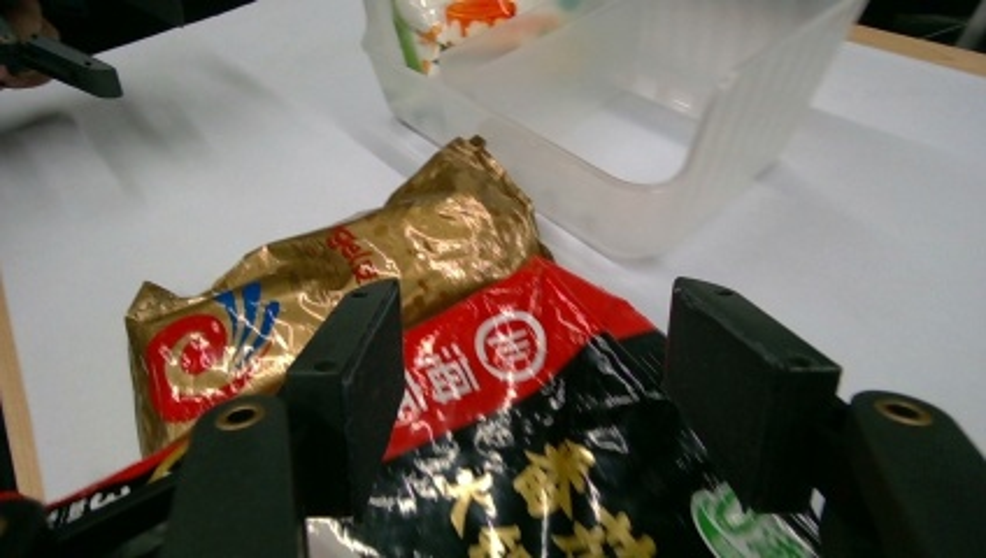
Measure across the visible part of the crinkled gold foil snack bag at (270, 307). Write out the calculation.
Real size ≈ 17.7 cm
Opposite edges: (132, 376), (516, 187)
Size in pixels = √((516 - 132)² + (376 - 187)²) = 428 px
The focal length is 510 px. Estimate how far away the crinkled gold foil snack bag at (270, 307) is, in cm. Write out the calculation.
Depth = focal length × real size / size in pixels = 510 × 17.7 / 428 = 21.1 cm
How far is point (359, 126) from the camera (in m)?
0.337
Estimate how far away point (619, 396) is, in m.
0.159
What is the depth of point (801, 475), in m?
0.071
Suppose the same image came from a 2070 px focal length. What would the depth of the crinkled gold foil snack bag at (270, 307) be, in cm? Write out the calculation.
Depth = focal length × real size / size in pixels = 2070 × 17.7 / 428 = 85.6 cm
